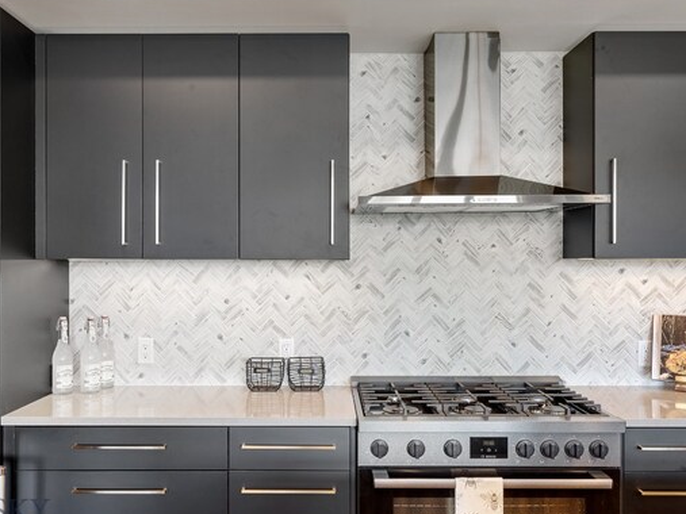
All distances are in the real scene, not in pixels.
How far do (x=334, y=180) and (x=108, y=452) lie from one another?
127 cm

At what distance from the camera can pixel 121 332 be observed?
8.77ft

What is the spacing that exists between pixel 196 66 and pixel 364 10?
0.68m

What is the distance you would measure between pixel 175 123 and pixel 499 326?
5.28 ft

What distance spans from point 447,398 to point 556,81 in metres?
1.47

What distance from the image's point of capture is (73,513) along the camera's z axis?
2061 millimetres

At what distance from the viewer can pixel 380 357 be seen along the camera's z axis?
270 cm

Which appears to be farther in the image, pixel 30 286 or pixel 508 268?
pixel 508 268

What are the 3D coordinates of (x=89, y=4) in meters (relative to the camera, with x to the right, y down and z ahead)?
(-0.89, -0.89, 2.13)

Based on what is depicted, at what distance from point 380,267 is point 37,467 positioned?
153 centimetres

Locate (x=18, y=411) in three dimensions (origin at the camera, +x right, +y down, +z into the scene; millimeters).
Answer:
(-1150, 549, 2136)

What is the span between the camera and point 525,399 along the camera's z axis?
7.68ft

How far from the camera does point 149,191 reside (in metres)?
2.36

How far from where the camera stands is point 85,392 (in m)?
2.48

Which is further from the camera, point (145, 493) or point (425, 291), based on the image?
point (425, 291)

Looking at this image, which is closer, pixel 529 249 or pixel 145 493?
pixel 145 493

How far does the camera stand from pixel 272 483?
2.08 m

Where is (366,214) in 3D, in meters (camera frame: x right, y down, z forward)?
(0.10, -0.19, 2.68)

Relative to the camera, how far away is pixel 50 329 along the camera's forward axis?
2495 millimetres

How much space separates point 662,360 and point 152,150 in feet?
7.47

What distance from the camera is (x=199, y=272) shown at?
8.82ft
